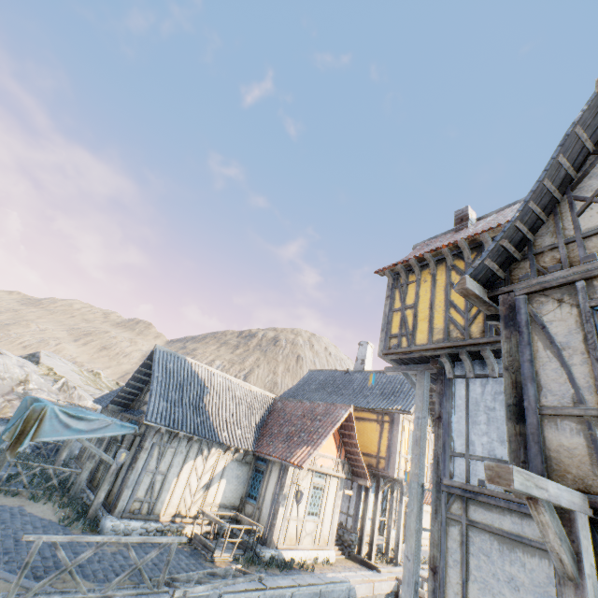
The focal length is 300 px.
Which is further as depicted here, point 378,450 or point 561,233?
point 378,450

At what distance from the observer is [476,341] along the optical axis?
694 centimetres

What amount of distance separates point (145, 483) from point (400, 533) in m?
13.7

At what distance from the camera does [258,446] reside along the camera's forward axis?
45.4 feet

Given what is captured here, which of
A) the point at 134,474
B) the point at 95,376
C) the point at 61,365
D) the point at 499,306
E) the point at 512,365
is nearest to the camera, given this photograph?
the point at 512,365

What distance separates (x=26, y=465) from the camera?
14.1m

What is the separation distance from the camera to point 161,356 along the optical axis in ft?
44.2

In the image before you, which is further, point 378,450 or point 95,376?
point 95,376

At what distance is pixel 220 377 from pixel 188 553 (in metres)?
7.10

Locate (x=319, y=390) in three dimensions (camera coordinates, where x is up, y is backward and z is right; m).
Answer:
(-6.43, -21.09, 1.42)

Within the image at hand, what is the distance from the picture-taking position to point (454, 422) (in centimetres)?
712

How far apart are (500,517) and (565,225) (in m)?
5.42

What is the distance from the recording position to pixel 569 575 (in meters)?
2.94

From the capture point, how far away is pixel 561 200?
5.11 metres

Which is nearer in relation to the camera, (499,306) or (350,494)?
(499,306)

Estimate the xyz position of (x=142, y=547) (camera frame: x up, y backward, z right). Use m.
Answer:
(-7.83, -9.44, -4.94)

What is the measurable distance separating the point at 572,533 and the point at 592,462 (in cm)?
84

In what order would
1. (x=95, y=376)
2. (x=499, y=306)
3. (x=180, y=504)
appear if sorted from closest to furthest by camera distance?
(x=499, y=306) < (x=180, y=504) < (x=95, y=376)

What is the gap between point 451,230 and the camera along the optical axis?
11930 millimetres

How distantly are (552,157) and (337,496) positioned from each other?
15264mm

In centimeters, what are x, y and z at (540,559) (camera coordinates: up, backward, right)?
(-438, -503, 406)

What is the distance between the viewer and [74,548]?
816cm

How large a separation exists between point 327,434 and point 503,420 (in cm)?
794
